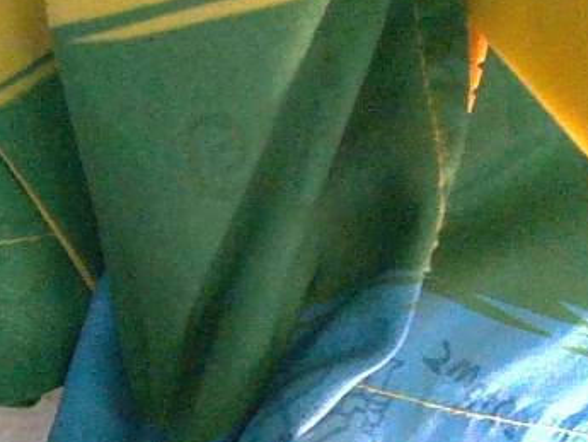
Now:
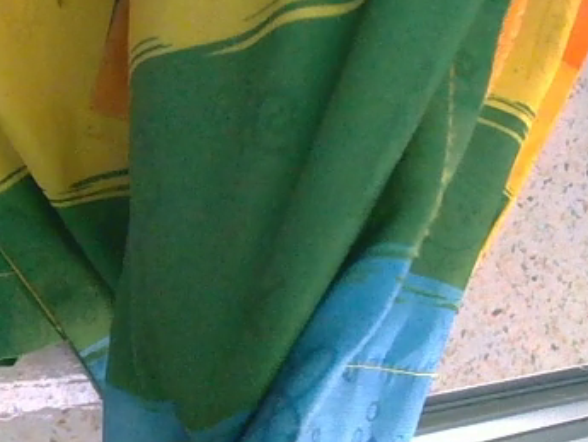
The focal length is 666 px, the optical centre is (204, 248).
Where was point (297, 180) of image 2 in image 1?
moved
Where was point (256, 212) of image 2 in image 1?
moved
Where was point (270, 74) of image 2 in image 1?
moved
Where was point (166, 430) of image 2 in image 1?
moved
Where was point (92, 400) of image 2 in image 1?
out of view
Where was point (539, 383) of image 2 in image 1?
out of view
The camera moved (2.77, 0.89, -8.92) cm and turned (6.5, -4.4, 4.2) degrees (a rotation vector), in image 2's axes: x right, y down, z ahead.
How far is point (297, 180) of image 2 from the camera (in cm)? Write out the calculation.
In image 1: it moved, so can't triangulate
Depth ≈ 7.6 cm
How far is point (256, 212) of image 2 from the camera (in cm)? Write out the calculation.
In image 1: it moved, so can't triangulate
Depth ≈ 7.8 cm
